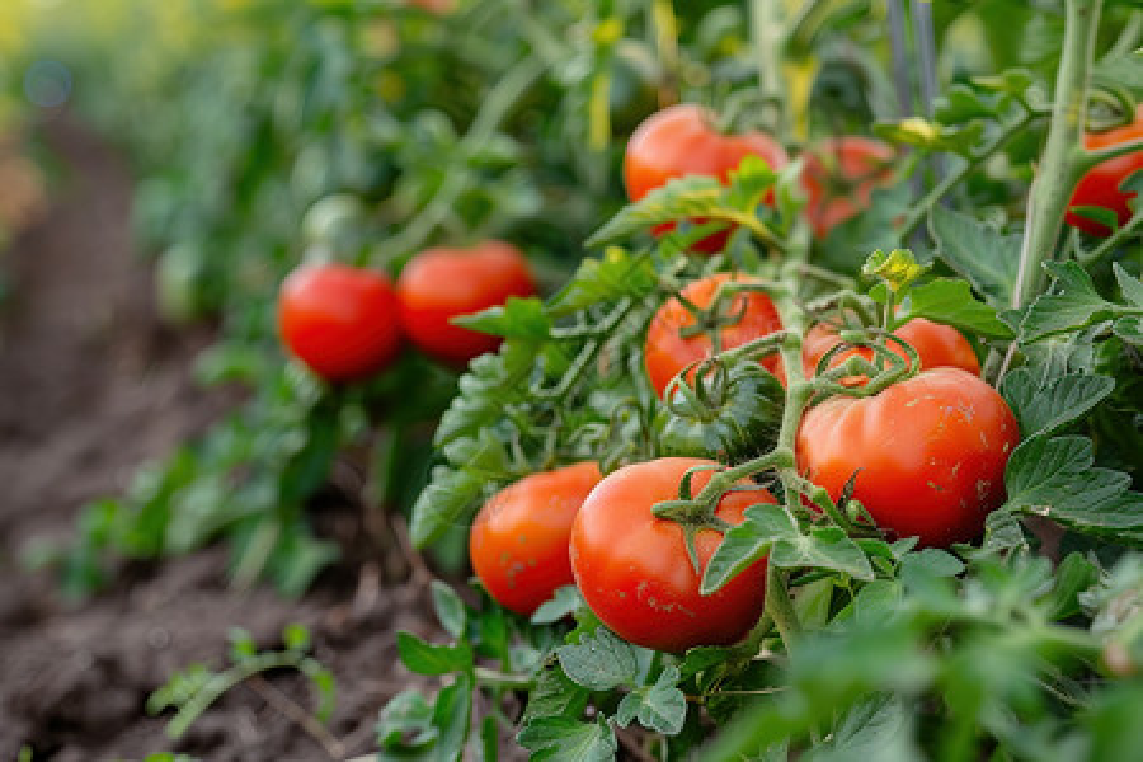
Query: Would a 200 millimeters slot accommodate the tomato at 915,453 widthwise?
Result: yes
Query: Length of the straight line joining the serrated leaf at 1052,400 and the green leaf at 694,201? No need to be exact. Reply in plain English.
Result: Straight-line distance, the serrated leaf at 1052,400 to the green leaf at 694,201: 185 millimeters.
